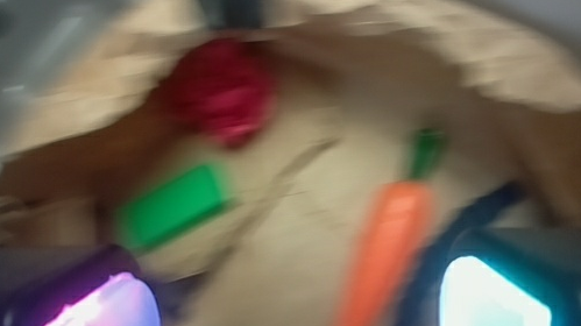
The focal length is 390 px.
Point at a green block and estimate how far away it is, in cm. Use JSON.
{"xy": [193, 197], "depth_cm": 21.8}
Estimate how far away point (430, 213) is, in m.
0.197
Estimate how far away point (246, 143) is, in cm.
22.3
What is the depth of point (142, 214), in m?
0.221
